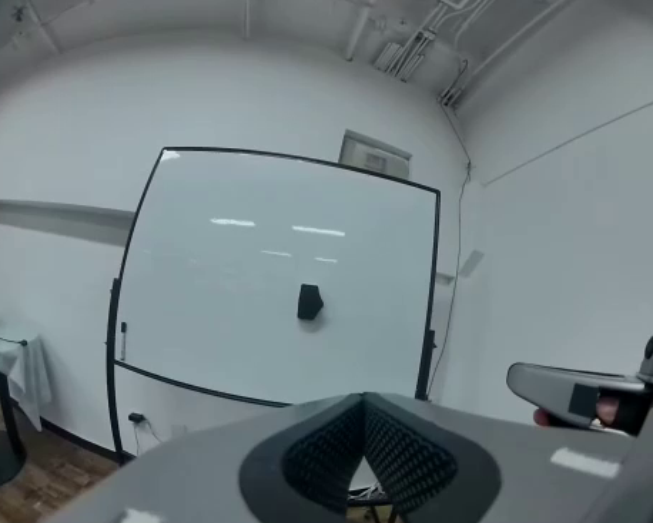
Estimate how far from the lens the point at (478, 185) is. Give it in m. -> approx. 1.244 m
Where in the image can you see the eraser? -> (311, 304)
